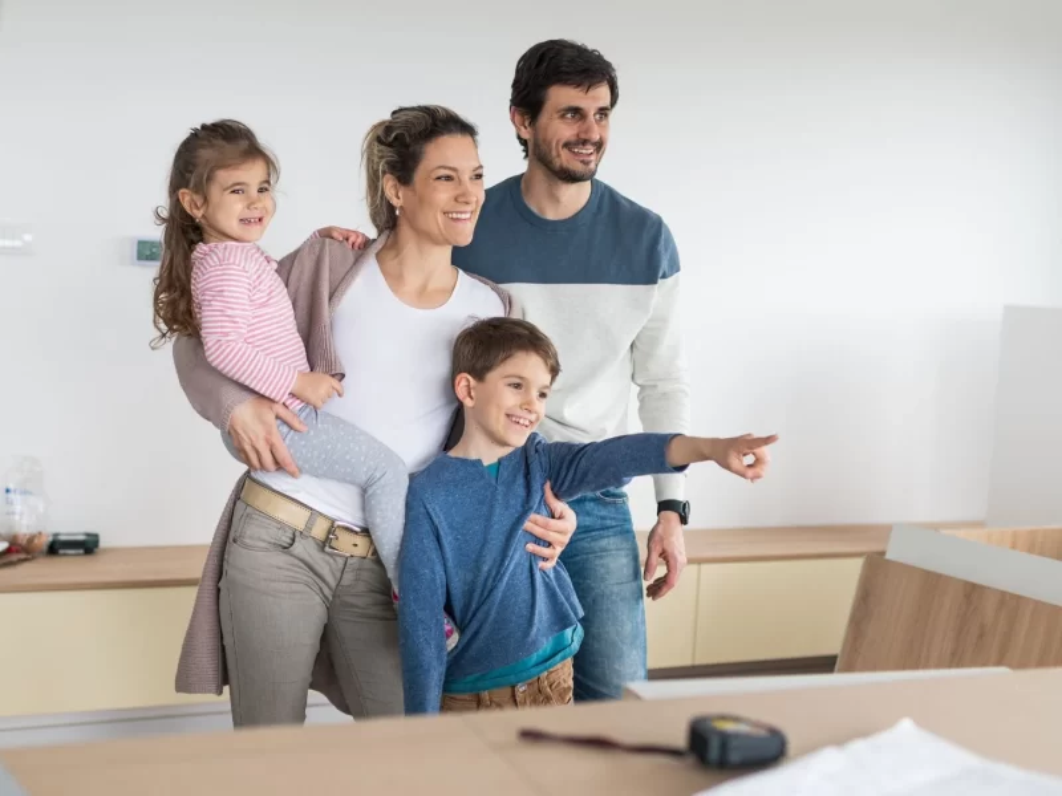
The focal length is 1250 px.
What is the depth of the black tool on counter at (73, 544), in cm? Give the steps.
Endpoints: (47, 544), (99, 543)
Physical span ≈ 14.1 cm
Apparent span = sqrt((99 - 47)^2 + (544 - 543)^2) = 52 px
Distance = focal length * physical span / apparent span = 1250 * 14.1 / 52 = 338.9 cm
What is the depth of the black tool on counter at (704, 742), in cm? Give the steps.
Endpoints: (520, 738), (787, 738)
Physical span ≈ 22.1 cm
Apparent span = 787 - 520 = 267 px
Distance = focal length * physical span / apparent span = 1250 * 22.1 / 267 = 103.5 cm
